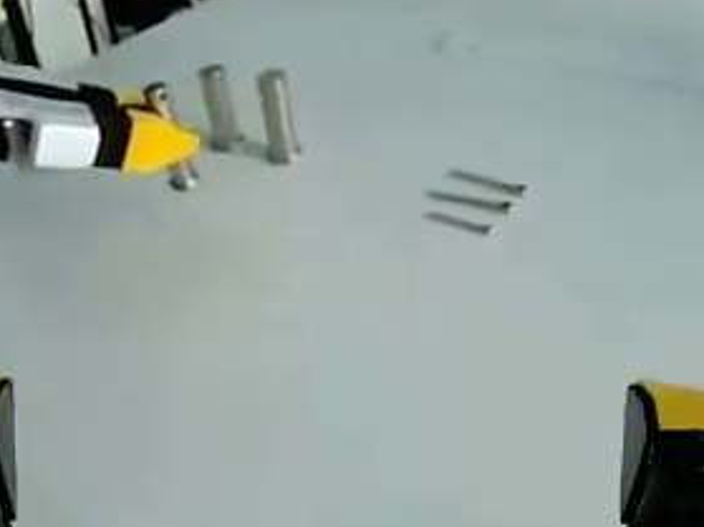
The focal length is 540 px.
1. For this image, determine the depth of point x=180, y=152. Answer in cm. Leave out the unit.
27.0
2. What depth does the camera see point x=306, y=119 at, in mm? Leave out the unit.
426
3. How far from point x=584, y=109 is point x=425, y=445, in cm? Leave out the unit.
31.5
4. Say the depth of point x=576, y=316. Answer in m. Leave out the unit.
0.249
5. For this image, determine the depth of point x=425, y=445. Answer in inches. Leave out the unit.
8.2
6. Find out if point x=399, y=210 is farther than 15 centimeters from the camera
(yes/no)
yes
